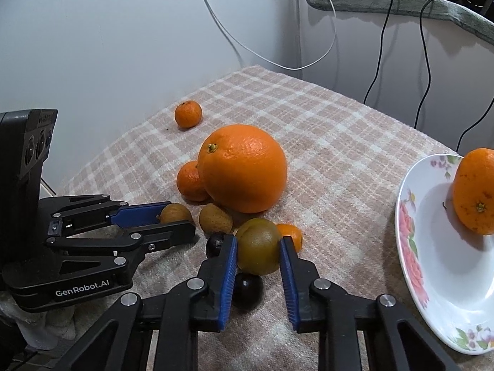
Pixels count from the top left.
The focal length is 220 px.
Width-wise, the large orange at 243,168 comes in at 0.07 m.
